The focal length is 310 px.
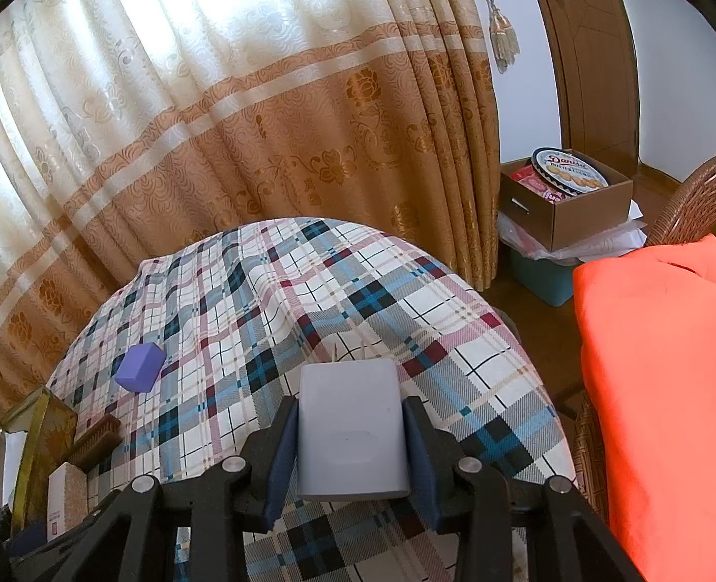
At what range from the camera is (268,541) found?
98mm

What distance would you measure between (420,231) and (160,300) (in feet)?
1.991

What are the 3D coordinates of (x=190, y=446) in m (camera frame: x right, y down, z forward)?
(-0.101, 0.091, 0.151)

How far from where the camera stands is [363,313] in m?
0.174

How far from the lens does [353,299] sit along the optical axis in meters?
0.185

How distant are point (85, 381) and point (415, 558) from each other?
36.5 cm

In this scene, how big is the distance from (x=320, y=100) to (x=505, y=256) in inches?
27.77

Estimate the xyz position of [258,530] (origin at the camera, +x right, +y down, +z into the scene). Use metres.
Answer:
(-0.025, 0.059, 0.058)

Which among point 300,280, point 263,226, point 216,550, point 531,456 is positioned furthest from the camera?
point 263,226

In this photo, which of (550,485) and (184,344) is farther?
(184,344)

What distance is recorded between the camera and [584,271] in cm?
27.3

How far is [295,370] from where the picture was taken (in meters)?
0.165

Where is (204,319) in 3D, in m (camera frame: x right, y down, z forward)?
(-0.128, 0.021, 0.238)

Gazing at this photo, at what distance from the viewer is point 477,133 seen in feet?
1.918

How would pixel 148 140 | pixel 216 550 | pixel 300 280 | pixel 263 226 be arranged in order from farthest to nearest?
pixel 148 140 → pixel 263 226 → pixel 300 280 → pixel 216 550

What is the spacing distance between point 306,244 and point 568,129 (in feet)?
3.840

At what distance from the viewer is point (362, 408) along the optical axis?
10.4 cm

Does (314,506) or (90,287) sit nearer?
(314,506)

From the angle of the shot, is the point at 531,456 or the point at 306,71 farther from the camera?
the point at 306,71

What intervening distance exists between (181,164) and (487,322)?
0.485 m

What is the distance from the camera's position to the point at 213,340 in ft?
0.700

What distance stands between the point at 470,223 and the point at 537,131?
511mm

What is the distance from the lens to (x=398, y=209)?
2.409 feet
